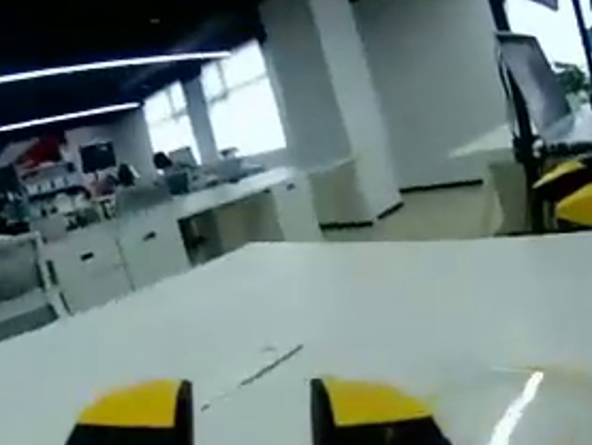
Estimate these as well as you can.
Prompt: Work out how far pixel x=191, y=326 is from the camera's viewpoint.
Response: ~797 mm

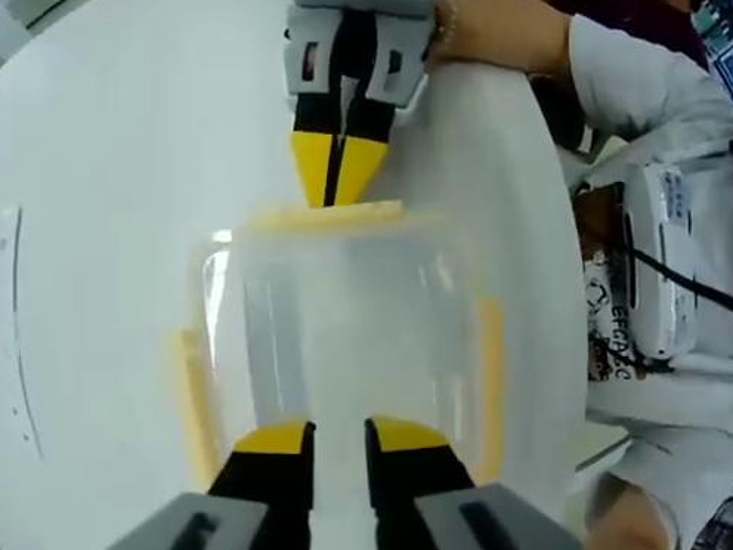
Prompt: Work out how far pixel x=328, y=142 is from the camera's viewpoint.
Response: ~142 mm

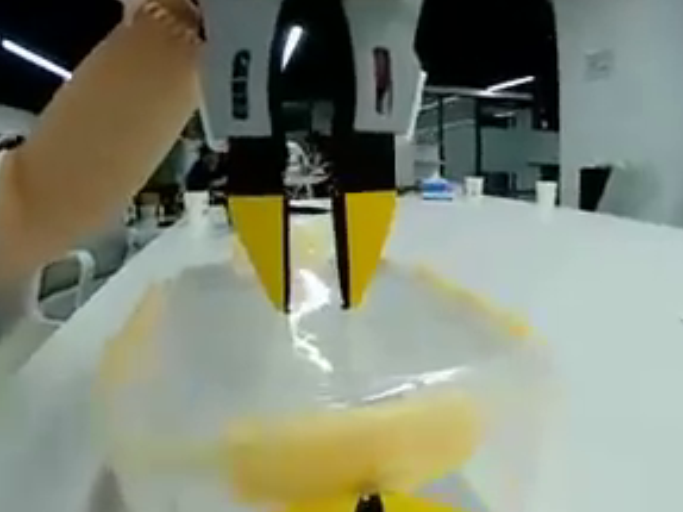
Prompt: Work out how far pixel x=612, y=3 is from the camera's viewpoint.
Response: ~2789 mm

